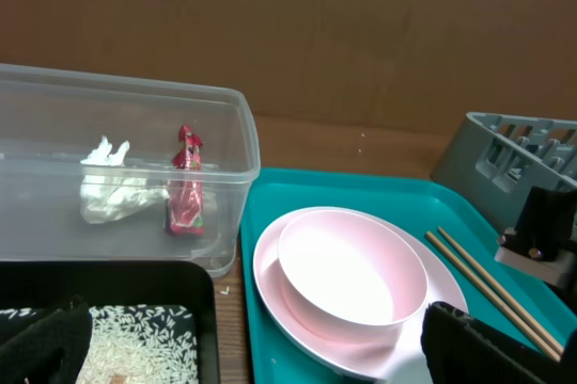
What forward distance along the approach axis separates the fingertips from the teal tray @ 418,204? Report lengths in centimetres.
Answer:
32.8 centimetres
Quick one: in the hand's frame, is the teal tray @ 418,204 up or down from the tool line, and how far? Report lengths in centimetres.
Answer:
down by 13.9 centimetres
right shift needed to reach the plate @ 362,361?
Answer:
yes
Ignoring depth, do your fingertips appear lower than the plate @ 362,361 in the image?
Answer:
no
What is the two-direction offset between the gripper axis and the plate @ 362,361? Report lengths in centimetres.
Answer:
right by 7.4 centimetres / down by 14.3 centimetres
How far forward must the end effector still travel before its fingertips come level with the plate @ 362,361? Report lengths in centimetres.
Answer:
9.7 centimetres
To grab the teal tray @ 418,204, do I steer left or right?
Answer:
right
